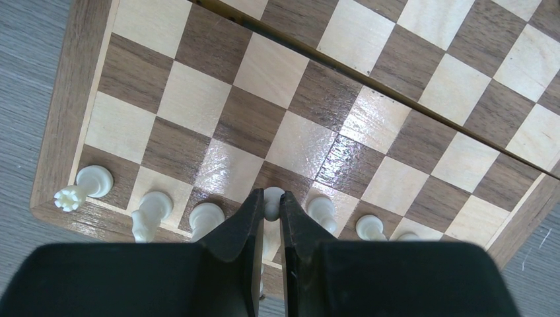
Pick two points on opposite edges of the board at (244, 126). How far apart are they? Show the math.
True size ≈ 23.1 cm
Edge pixels: (49, 114), (479, 142)
Size in pixels = sqrt((479 - 49)^2 + (142 - 114)^2) = 431 px
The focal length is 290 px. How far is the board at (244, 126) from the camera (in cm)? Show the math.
Depth = focal length * true size / size in pixels = 290 * 23.1 / 431 = 15.5 cm
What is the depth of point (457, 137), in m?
0.158
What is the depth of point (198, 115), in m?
0.148
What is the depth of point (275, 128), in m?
0.152
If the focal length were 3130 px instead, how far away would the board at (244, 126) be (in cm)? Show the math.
Depth = focal length * true size / size in pixels = 3130 * 23.1 / 431 = 167.8 cm
